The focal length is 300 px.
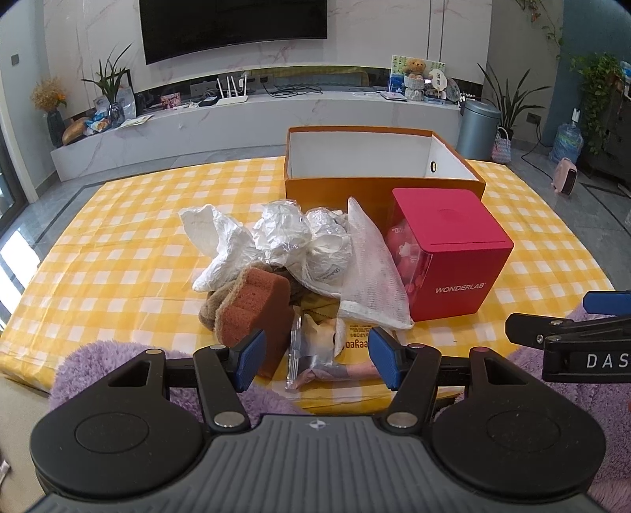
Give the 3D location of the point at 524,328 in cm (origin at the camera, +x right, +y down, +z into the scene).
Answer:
(11.8, 3.6, 13.5)

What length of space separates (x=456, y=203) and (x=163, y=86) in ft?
6.934

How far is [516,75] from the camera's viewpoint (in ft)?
4.884

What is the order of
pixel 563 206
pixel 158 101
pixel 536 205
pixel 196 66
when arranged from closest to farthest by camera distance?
pixel 536 205 < pixel 563 206 < pixel 196 66 < pixel 158 101

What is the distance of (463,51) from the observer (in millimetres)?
1431

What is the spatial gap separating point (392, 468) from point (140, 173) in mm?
2001

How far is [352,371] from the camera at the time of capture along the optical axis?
0.267m

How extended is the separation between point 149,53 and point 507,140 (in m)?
2.426

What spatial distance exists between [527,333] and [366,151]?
47.6 centimetres

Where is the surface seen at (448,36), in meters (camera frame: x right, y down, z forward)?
(0.873, -1.512, 1.373)

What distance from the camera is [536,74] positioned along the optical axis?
1.445m

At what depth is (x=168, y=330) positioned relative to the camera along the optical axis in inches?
12.75

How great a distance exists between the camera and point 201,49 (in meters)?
1.350

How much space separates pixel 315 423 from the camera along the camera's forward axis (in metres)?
0.061

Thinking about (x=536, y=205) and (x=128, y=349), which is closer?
(x=128, y=349)

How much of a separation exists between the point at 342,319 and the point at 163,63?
82.63 inches

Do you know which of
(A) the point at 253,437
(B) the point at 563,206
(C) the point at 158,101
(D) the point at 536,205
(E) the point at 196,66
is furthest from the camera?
(C) the point at 158,101

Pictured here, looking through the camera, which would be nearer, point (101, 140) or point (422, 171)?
point (422, 171)

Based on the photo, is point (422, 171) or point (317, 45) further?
point (317, 45)

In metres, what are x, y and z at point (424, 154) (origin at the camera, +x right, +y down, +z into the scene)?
(0.218, -0.222, 0.540)

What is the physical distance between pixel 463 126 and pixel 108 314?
76.07 inches

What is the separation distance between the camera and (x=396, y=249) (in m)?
0.354

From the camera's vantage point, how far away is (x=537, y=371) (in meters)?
0.216
